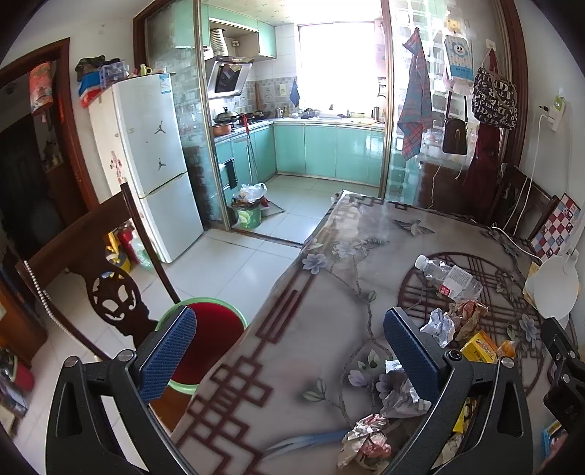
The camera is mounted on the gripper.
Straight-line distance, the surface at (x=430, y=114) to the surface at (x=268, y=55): 2651mm.
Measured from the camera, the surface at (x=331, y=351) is 324mm away.
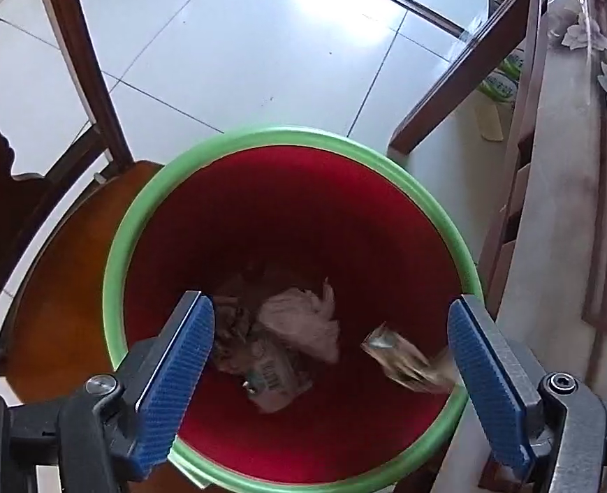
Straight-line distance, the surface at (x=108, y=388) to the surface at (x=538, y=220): 255mm.
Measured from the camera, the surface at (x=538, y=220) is 245mm away.
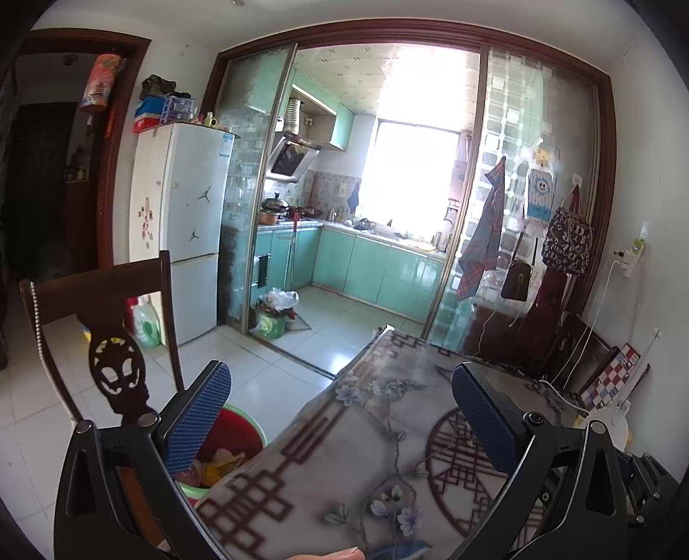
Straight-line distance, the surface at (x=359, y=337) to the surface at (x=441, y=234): 1601mm.
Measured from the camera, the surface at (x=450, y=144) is 2681mm away.
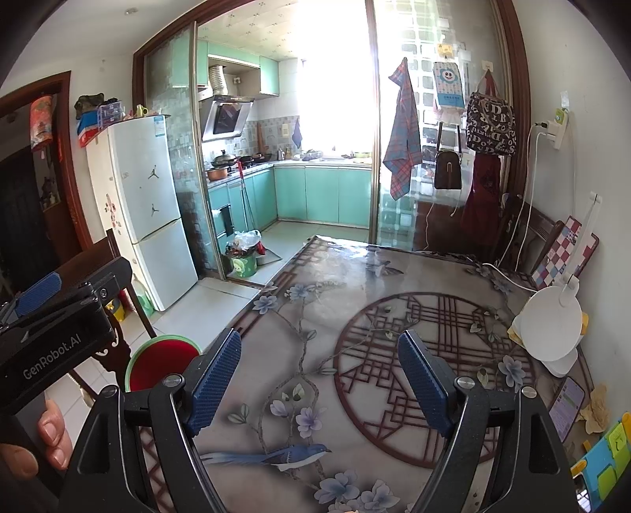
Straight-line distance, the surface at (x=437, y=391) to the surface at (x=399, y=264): 654mm.
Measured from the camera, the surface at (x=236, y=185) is 2215mm away.
